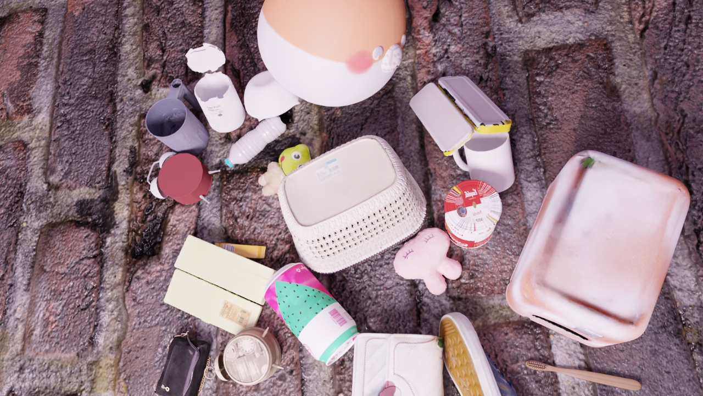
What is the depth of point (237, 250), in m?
0.926
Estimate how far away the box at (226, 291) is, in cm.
90.9
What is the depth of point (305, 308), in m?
0.800
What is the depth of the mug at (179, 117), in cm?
99.6
